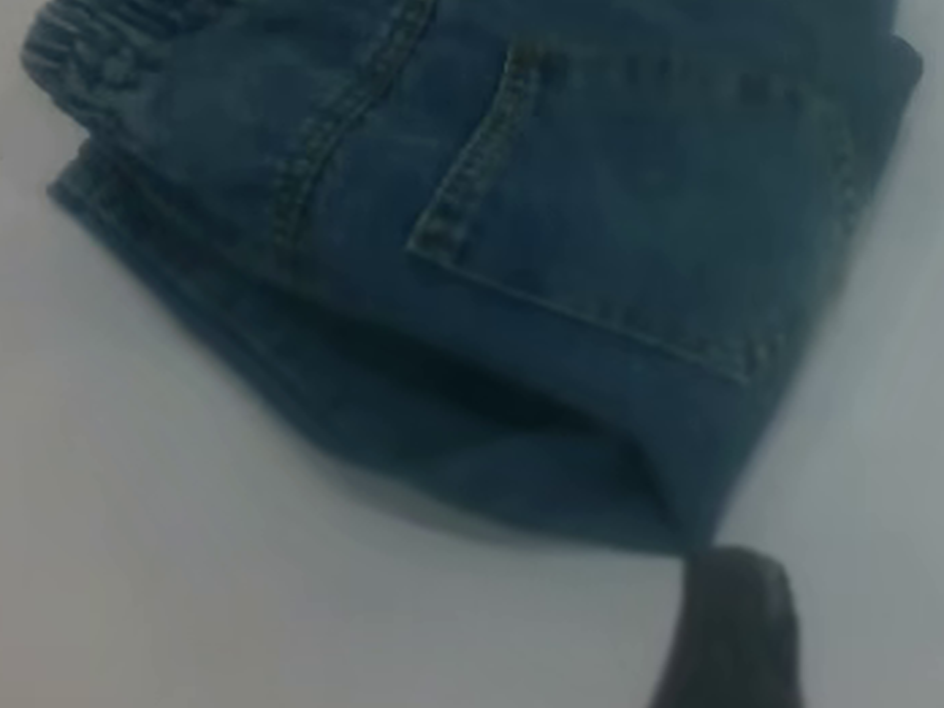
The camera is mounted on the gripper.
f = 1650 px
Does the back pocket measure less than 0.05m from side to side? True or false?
False

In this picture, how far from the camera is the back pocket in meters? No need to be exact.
0.53

